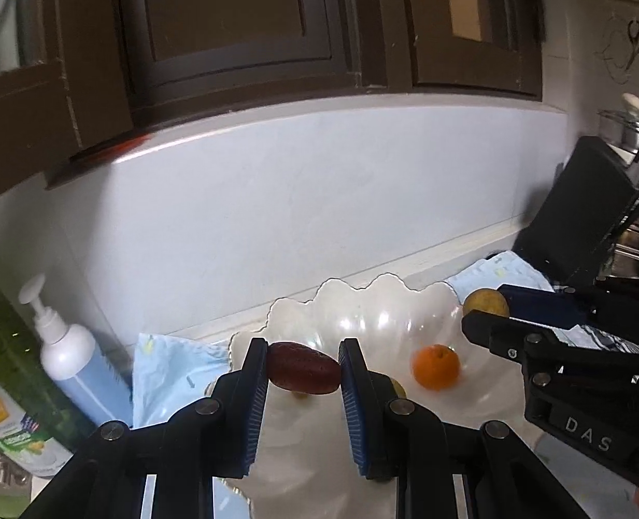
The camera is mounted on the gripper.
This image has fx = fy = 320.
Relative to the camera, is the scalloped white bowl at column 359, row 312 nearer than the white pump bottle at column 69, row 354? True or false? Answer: false
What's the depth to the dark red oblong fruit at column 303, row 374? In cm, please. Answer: 11.0 cm
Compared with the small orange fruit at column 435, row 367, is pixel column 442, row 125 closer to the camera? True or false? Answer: false
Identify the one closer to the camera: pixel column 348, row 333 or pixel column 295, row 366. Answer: pixel column 295, row 366
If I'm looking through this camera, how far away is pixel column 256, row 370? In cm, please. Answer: 9.8 cm
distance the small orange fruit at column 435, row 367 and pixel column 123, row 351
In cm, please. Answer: 32.4 cm
